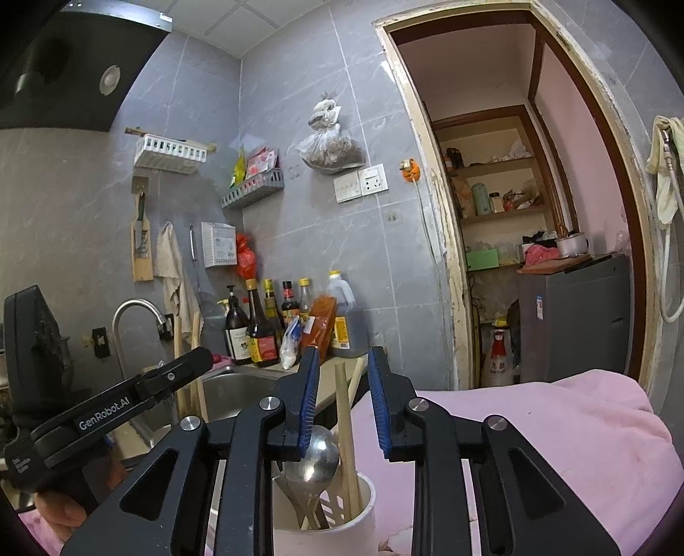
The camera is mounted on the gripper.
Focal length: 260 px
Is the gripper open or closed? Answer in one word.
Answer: Open
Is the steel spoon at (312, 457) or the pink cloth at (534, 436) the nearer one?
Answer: The steel spoon.
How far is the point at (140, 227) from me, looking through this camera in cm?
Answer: 62.5 centimeters.
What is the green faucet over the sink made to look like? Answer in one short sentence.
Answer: The faucet over the sink isn't green; it's silver and has a curved neck.
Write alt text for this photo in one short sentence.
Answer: A gripper in a grey-tiled kitchen with bottles by the sink and a doorway to shelves behind.
